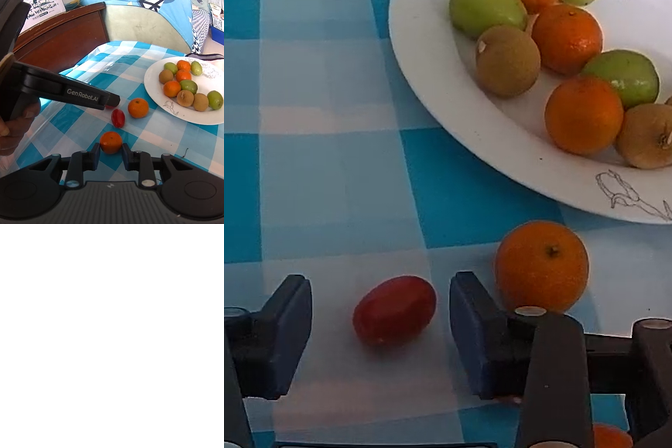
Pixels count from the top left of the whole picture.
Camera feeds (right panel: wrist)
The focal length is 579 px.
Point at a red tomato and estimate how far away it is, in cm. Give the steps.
Location: (394, 308)
Edge pixels: (355, 333), (435, 292)
Apparent size = sqrt((435 - 355)^2 + (333 - 292)^2) = 90 px
Physical size: about 2.8 cm
Distance from the camera = focal length * physical size / apparent size = 579 * 2.8 / 90 = 18.0 cm
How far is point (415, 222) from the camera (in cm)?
20.7
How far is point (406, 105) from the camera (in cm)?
24.3
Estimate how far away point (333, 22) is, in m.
0.274
